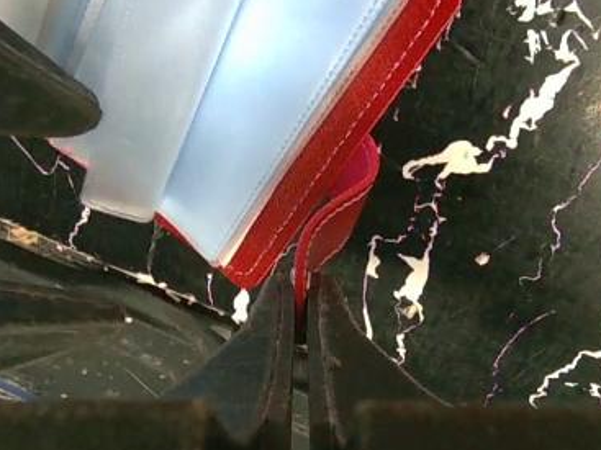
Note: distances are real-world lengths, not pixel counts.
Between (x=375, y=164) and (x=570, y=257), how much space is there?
5.9cm

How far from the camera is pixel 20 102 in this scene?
5.84 inches

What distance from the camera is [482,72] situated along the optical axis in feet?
0.498

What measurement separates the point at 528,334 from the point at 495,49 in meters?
0.082

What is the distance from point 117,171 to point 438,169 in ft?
0.284

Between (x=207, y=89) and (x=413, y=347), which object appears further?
(x=413, y=347)

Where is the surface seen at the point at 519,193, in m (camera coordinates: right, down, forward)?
(0.056, -0.008, 0.163)

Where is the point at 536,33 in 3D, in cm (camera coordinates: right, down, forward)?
(5.4, -4.4, 14.4)

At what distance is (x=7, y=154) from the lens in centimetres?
20.5

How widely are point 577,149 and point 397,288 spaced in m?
0.063

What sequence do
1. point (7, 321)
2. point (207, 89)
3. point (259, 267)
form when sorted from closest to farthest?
1. point (7, 321)
2. point (207, 89)
3. point (259, 267)

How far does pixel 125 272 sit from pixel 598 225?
144 mm

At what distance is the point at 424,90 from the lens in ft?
0.517

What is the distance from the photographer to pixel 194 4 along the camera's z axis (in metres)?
0.151

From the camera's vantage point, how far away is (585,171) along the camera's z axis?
0.156 meters

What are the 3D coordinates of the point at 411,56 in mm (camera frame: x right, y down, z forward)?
(25, -38, 144)

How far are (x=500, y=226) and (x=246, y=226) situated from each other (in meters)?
0.068

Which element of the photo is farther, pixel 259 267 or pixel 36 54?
pixel 259 267

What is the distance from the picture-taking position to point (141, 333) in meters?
0.231

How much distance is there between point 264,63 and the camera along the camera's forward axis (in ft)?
0.500

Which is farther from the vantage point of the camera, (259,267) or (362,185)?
(259,267)

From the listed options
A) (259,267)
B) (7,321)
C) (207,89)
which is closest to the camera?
(7,321)

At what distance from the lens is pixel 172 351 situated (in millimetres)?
231
